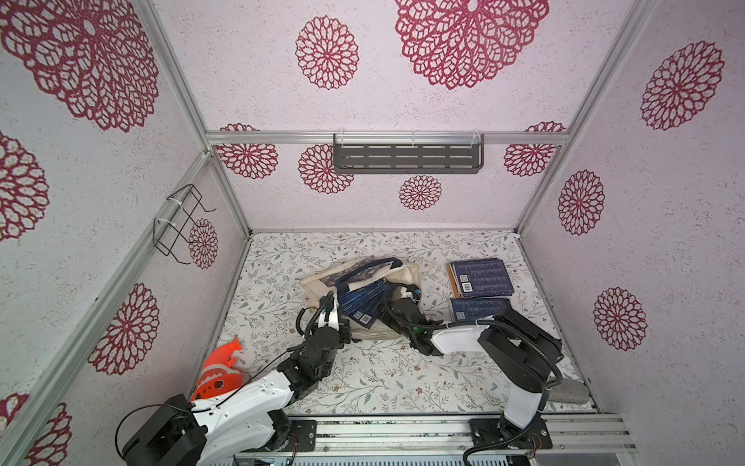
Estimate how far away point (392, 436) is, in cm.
76.9
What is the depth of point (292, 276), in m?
1.094
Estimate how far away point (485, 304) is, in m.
0.984
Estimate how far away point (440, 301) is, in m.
1.021
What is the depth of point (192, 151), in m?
0.911
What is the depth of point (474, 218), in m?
1.253
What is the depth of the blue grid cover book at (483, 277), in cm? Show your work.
Physical size ≈ 18.9 cm
Edges: (457, 278), (509, 276)
Size in the image = √((509 - 457)² + (278 - 276)²) = 52 px
Focal length ≈ 290 px
Distance from the camera = focal length · physical size / size in the image = 290 · 18.9 / 52 = 105.4 cm
